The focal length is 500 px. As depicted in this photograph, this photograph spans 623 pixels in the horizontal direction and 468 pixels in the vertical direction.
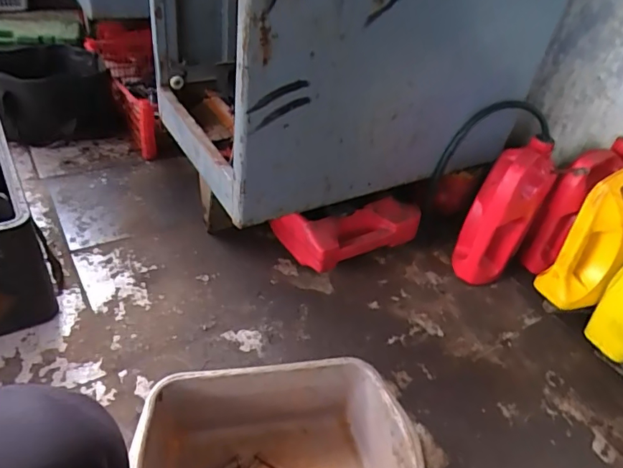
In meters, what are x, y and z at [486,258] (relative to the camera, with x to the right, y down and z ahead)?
(0.330, 0.047, 0.942)

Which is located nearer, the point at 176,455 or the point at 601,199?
the point at 176,455

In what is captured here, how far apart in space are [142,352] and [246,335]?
6.73 inches

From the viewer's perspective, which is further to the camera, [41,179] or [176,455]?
[41,179]

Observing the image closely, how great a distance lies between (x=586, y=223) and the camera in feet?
2.745

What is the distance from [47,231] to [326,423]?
61.5 cm

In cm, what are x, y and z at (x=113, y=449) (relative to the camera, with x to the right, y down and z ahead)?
(-12.7, 13.8, 31.9)

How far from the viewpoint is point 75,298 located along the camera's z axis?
0.851 meters

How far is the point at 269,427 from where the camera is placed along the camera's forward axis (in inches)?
29.01

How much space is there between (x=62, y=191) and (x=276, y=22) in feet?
2.231

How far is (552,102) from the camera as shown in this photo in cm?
99.6

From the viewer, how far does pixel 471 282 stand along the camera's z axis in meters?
0.983

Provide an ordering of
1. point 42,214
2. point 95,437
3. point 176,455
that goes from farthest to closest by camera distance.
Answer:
point 42,214, point 176,455, point 95,437

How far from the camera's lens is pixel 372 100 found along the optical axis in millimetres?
750

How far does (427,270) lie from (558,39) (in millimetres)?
488

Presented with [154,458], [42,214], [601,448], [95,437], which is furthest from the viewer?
[42,214]

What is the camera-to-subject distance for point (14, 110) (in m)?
1.003

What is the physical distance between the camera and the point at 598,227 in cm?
84.5

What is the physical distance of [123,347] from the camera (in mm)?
809

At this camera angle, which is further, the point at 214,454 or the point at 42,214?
the point at 42,214

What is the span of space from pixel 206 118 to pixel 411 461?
678 mm

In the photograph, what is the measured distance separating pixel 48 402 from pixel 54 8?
4.593 ft

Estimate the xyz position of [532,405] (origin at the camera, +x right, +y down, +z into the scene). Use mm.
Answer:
(362, 280, 818)
